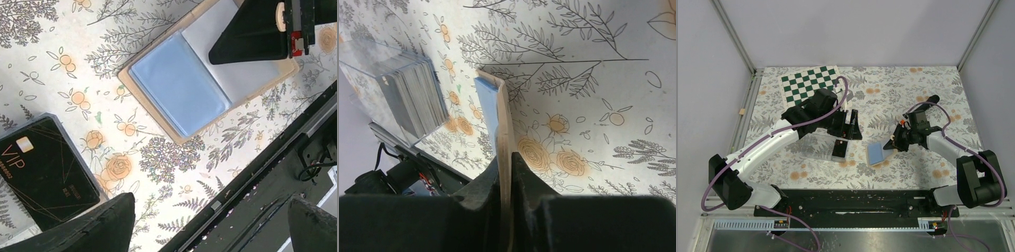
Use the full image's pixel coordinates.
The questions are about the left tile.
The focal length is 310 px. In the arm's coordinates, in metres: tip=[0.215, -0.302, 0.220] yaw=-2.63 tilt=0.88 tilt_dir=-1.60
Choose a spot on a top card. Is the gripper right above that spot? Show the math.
Top card: at (42, 171)
Where the gripper would land: (107, 154)
Offset right in the image ~ -0.064 m
Offset up in the image ~ -0.005 m
Image right, in the arm's axes = (cos(yaw), sin(yaw)) = (cos(-2.63), sin(-2.63)) = (-0.872, -0.490)
Image up, in the arm's axes = (-sin(yaw), cos(yaw)) = (0.490, -0.872)
Move = offset right * image right + offset up * image up = -0.064 * (-0.872, -0.490) + (-0.005) * (0.490, -0.872) = (0.053, 0.036) m
Target = tip + move = (0.215, -0.302) + (0.053, 0.036) = (0.268, -0.266) m
Length of the move = sqrt(0.053**2 + 0.036**2) = 0.064 m
Lined up (within 0.02 m)? 0.064 >= 0.02, so no
